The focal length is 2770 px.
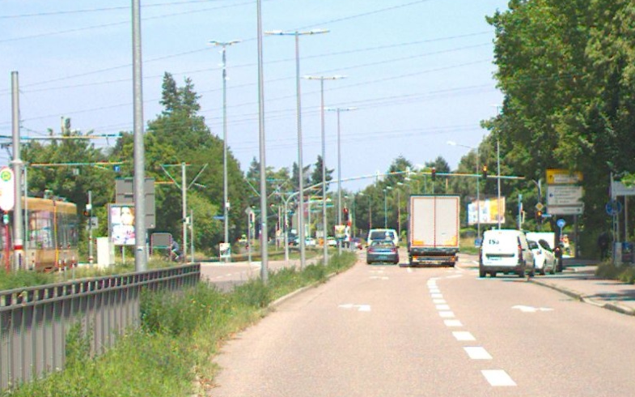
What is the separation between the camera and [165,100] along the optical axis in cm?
4152

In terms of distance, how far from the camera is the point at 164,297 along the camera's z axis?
34.4 meters

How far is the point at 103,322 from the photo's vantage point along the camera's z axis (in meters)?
26.8

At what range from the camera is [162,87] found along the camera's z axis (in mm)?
41452

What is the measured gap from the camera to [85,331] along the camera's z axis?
2645 centimetres

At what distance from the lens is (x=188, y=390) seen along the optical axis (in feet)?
75.4

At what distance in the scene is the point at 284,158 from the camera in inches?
2784
